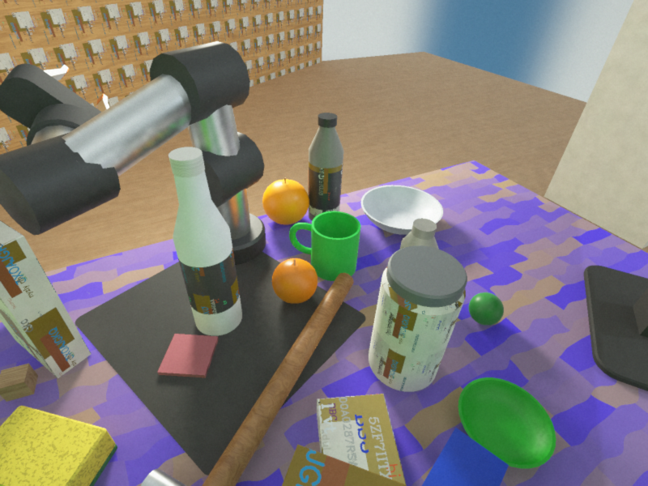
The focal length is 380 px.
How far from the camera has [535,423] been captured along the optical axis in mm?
388

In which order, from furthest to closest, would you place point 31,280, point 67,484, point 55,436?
point 31,280 > point 55,436 > point 67,484

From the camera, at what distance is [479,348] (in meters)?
0.47

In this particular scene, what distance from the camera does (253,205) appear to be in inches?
87.79

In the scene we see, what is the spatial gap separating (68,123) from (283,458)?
0.43 meters

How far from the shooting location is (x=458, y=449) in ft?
1.07

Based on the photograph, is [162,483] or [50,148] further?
[50,148]

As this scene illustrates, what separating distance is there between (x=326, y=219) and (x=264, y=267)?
0.394ft

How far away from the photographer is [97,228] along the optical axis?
1997 millimetres

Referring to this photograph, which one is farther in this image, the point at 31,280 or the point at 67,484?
the point at 31,280

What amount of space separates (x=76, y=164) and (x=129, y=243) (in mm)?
1711

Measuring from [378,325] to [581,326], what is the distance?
1.024 ft

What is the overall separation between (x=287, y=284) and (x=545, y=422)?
0.32m

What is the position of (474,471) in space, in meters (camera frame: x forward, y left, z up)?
(0.312, -0.125, -0.189)

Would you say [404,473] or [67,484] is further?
[404,473]

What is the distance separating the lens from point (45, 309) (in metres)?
0.38

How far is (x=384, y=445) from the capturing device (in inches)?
13.67

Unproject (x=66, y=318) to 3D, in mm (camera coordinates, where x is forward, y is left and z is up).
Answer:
(401, 275, -81)

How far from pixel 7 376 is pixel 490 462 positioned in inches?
18.92

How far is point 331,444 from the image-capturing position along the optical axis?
34.6 centimetres

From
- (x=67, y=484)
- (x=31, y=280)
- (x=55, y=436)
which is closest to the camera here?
(x=67, y=484)

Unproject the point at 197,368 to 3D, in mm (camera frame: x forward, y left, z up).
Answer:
(428, 144, -143)

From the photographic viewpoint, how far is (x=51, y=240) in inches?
75.14
